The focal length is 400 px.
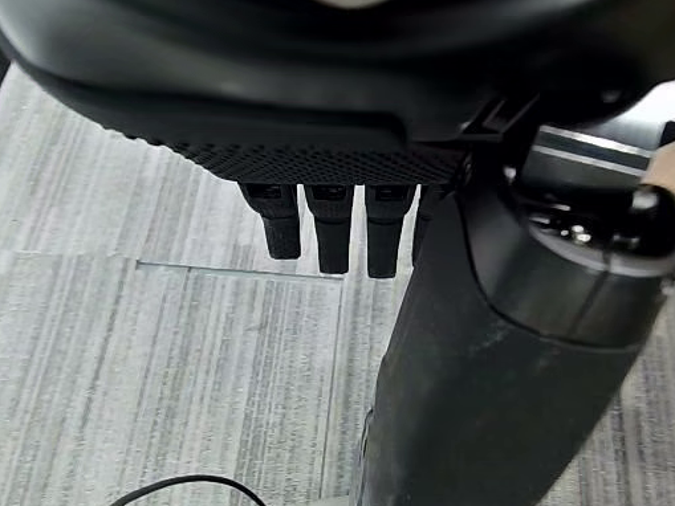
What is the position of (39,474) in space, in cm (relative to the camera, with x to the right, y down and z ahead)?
(-35.6, 26.7, 49.6)

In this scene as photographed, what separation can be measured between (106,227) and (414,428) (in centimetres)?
63.7

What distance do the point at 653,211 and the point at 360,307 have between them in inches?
18.75

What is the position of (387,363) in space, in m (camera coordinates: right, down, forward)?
(0.011, 0.024, 0.085)

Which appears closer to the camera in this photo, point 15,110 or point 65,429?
point 65,429

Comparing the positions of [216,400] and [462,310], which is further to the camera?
[216,400]

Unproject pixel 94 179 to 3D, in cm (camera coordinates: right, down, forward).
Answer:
(-36.5, -11.1, 63.8)

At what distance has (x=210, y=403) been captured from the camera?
1.645 feet

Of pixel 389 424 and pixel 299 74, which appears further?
pixel 389 424

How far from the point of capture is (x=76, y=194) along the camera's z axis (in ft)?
2.07

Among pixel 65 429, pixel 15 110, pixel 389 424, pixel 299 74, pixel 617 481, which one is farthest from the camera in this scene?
pixel 15 110

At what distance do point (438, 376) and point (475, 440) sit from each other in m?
0.01

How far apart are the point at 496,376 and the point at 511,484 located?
28 mm

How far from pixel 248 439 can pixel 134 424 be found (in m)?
0.14

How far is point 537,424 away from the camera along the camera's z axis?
0.209 ft

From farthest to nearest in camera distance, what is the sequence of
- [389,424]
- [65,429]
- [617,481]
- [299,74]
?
[65,429] → [617,481] → [389,424] → [299,74]

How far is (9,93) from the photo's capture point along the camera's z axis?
71.7cm

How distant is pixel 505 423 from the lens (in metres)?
0.07

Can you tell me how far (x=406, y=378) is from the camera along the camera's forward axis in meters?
0.08

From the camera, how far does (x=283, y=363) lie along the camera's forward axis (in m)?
0.51

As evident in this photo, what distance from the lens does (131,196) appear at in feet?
2.04

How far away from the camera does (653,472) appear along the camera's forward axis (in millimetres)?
415
